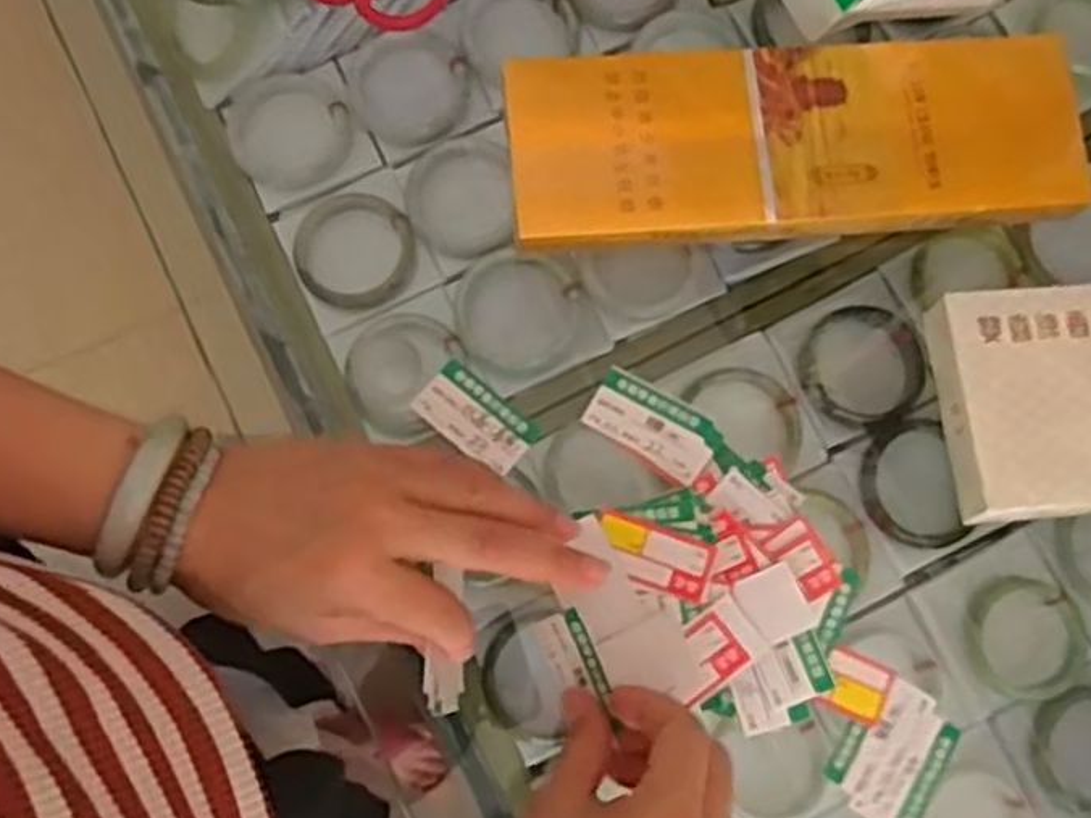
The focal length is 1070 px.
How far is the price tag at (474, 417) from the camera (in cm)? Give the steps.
Edge pixels: (429, 380), (522, 462)
Physical span ≈ 5.7 cm
Span in the image = √((522 - 429)² + (462 - 380)²) = 124 px
Depth = focal length · physical span / span in the image = 1070 · 5.7 / 124 = 49.2 cm
